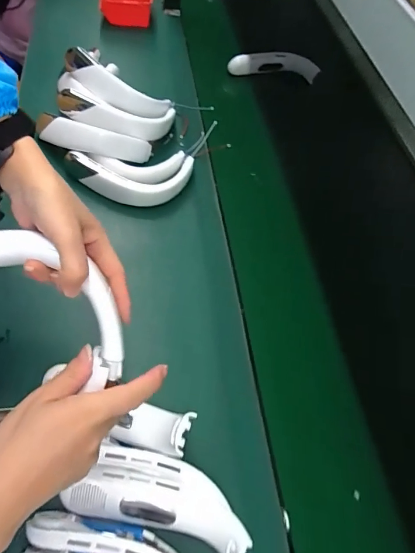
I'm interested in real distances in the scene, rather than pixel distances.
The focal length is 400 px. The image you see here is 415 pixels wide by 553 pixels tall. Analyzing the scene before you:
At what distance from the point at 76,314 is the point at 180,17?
0.91 m

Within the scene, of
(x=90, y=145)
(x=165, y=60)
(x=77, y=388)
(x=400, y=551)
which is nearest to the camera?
(x=77, y=388)

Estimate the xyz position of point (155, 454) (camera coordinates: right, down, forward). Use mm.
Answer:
(-64, 189, 473)

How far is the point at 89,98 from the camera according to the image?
63.6cm

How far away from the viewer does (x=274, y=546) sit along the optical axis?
0.53 m

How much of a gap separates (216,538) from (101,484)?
0.13m

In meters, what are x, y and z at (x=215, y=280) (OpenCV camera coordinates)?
(0.004, -0.001, 0.635)

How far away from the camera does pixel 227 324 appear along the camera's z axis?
619 millimetres

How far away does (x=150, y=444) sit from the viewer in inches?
18.82

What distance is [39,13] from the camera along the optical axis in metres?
0.91

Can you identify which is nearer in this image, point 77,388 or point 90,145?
point 77,388

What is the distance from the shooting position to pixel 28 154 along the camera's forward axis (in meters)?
0.28

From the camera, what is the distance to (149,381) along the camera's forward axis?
318 mm

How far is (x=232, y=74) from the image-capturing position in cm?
93.5

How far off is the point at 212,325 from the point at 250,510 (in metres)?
0.22

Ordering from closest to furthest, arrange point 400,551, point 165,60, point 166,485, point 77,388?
point 77,388
point 166,485
point 400,551
point 165,60

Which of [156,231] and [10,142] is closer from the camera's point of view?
[10,142]

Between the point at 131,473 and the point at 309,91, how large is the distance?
894mm

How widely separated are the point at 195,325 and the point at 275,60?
2.204ft

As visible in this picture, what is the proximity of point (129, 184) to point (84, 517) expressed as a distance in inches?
17.62

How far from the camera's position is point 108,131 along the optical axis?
2.061ft

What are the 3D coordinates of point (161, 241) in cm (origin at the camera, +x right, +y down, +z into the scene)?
(-8.1, -6.3, 65.5)

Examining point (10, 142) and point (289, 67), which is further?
point (289, 67)
